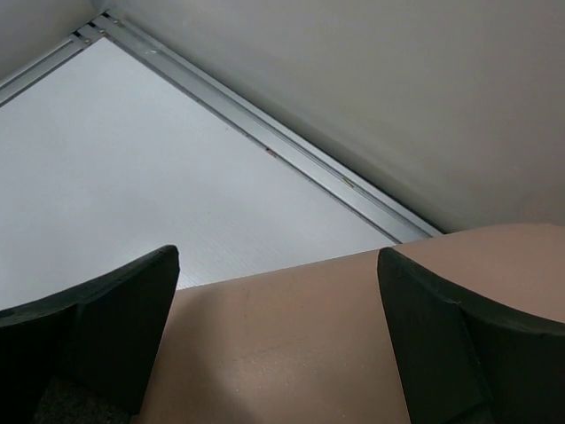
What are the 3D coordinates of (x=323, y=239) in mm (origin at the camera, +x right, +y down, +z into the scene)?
(45, 31, 393)

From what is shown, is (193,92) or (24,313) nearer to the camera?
(24,313)

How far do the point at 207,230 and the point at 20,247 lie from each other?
216 mm

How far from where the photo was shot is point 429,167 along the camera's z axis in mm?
340

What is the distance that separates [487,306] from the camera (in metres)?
0.082

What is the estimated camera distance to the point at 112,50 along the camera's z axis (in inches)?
20.86

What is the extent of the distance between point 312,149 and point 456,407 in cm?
38.5

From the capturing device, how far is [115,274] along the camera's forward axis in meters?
0.109

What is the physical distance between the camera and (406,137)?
1.086 ft

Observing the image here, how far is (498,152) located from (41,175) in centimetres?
50.7

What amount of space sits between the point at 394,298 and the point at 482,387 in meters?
0.057

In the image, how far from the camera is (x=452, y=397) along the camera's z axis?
0.080 m

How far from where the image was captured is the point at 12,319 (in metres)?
0.072

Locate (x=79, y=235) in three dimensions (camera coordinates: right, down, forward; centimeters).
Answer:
(-23.7, 2.7, 40.6)

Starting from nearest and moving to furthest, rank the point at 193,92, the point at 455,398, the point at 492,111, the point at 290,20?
the point at 455,398, the point at 492,111, the point at 290,20, the point at 193,92

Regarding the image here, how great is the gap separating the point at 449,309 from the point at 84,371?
3.47 inches

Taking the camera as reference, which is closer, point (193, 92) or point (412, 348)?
point (412, 348)

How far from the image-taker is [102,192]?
1.405ft

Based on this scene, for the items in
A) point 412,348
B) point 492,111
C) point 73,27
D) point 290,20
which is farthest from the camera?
point 73,27

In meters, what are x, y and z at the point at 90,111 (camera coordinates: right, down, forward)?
(-0.266, -0.139, 0.482)

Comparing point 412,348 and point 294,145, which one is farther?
point 294,145

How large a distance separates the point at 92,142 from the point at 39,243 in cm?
14.3

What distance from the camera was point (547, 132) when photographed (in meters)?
0.234
